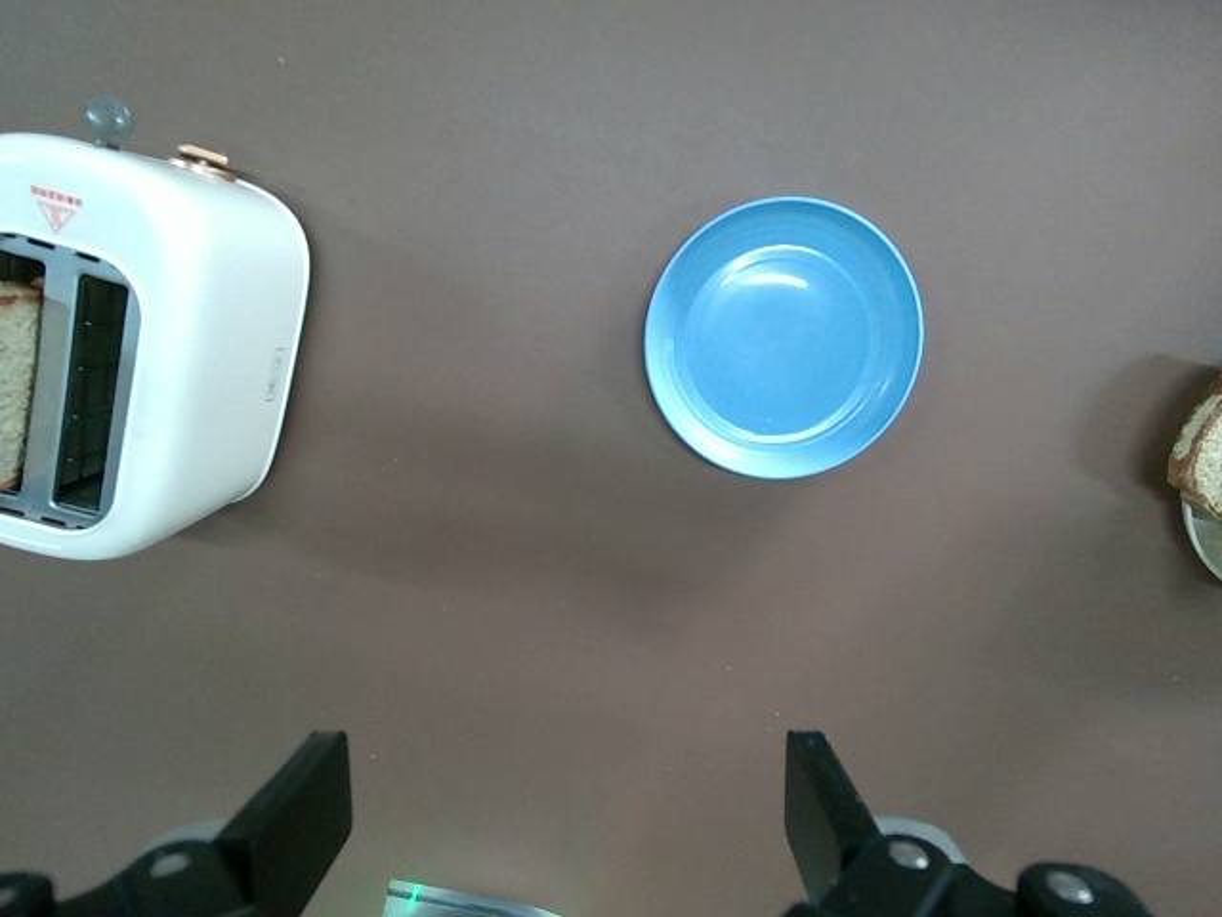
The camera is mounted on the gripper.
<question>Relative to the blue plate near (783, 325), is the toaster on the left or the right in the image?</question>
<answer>Left</answer>
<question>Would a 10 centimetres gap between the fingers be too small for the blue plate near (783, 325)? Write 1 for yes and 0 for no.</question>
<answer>1</answer>
